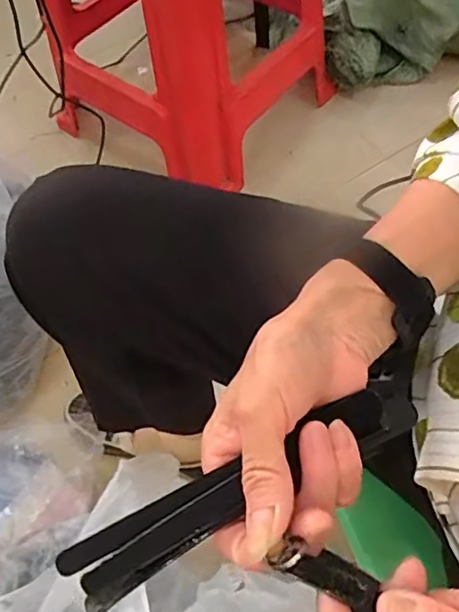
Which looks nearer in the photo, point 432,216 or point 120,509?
point 432,216

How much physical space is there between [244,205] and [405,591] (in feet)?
0.853

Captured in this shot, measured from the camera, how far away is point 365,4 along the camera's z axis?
3.233 ft

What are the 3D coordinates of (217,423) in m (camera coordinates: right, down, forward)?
(-0.005, 0.055, 0.275)

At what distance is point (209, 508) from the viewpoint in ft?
0.850

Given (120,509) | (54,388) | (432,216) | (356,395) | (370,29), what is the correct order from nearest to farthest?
(356,395)
(432,216)
(120,509)
(54,388)
(370,29)

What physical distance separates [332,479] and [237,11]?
112.6cm

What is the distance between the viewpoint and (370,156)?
0.987 meters

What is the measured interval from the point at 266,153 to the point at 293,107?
0.135 m

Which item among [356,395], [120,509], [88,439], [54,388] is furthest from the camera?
[54,388]

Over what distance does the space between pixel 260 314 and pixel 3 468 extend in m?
0.474

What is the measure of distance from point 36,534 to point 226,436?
1.679ft

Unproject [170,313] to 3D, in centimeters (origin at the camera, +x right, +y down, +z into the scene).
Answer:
(-4.2, 0.4, 41.3)

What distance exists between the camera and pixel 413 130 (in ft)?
3.289

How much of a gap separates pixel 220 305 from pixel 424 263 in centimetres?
16.0

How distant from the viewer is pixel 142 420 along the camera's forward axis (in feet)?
1.949

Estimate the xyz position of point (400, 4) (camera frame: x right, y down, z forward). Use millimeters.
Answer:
(320, -564, 1013)

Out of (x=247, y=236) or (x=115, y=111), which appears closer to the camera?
(x=247, y=236)

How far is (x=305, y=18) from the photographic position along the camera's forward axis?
90.0 cm

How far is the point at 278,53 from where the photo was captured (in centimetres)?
88.1

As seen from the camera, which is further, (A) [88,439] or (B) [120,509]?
(A) [88,439]

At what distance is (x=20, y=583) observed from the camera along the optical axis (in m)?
0.648

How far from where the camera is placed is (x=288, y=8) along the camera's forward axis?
3.567 feet
